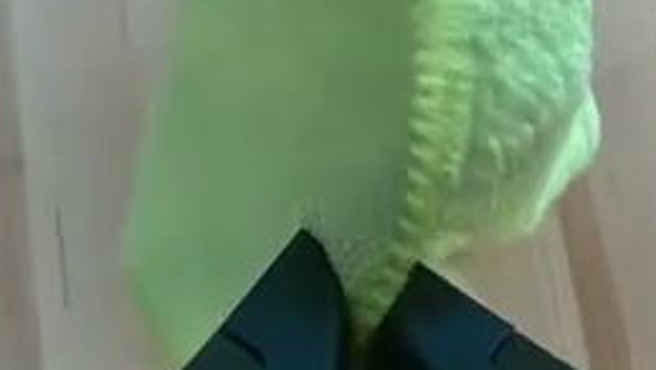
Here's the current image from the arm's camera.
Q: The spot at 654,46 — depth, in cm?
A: 25.3
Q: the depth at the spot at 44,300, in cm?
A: 28.5
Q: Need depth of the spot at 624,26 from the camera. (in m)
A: 0.255
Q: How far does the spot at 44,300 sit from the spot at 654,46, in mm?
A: 217
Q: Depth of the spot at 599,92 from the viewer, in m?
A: 0.255
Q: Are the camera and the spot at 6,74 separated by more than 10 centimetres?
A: yep
